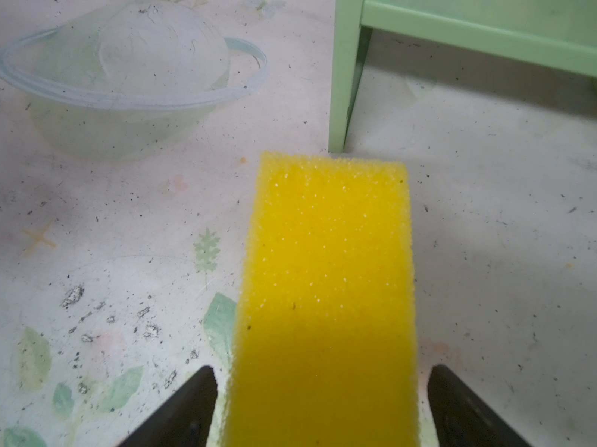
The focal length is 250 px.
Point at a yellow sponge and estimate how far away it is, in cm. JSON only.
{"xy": [323, 384], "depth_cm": 8.8}
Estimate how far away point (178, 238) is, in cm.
21.2
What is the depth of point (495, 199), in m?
0.23
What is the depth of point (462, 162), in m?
0.24
